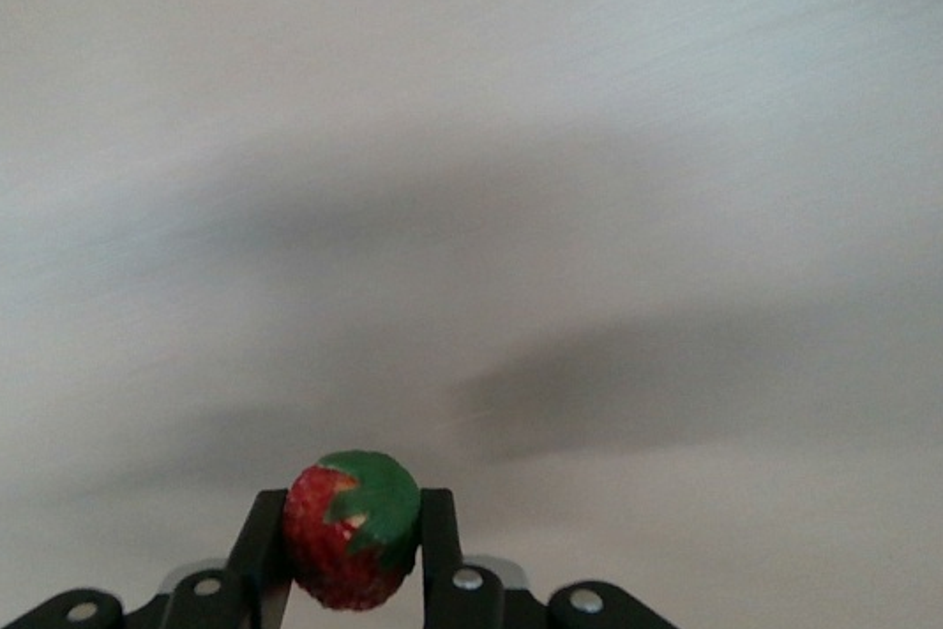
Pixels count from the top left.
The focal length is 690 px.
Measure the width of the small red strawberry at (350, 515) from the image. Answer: Around 2.7cm.
